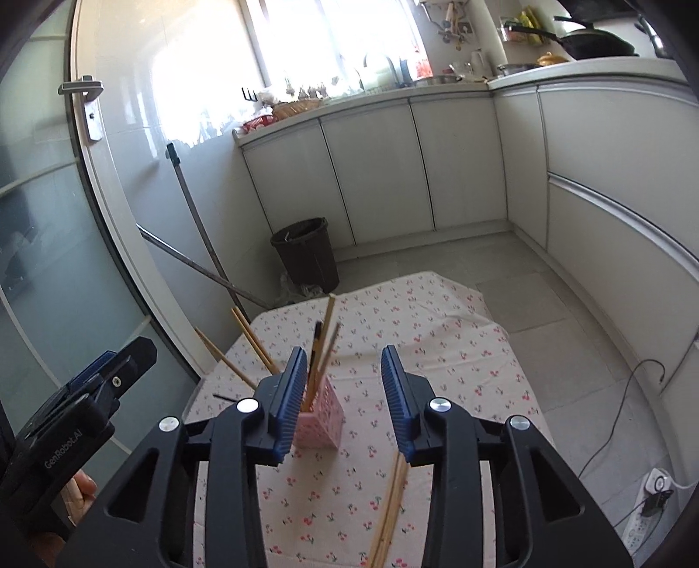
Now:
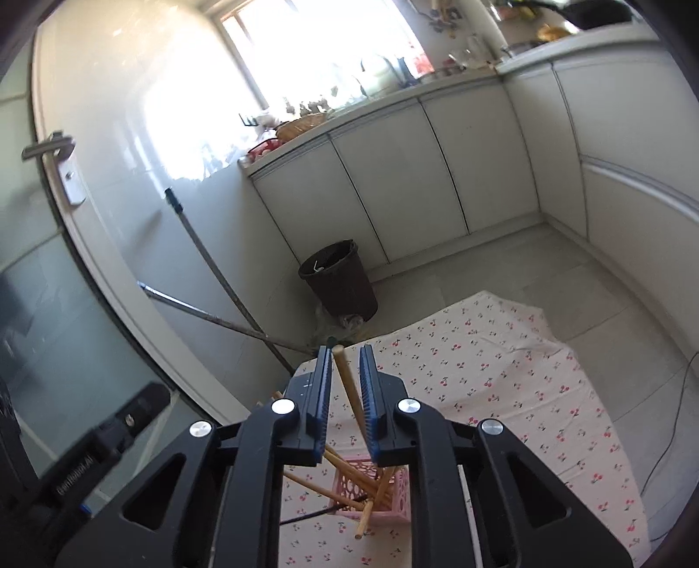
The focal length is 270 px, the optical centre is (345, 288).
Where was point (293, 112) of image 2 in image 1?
[292, 93]
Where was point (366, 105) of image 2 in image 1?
[361, 98]
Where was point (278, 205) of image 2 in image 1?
[262, 176]
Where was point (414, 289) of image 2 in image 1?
[375, 272]
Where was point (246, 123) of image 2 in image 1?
[246, 97]
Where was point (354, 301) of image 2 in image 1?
[317, 273]
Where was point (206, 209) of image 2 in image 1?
[198, 168]
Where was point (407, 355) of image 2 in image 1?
[351, 311]
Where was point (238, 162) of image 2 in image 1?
[233, 132]
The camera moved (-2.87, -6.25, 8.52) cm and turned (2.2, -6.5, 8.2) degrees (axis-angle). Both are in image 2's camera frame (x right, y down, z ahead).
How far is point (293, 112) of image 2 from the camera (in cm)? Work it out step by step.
Same point in image 1: (292, 93)
Lens distortion: too large to triangulate
Depth by eye ≈ 139.8 cm
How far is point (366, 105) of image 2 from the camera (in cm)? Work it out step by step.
Same point in image 1: (361, 98)
Lens distortion: too large to triangulate
Depth by eye ≈ 88.2 cm
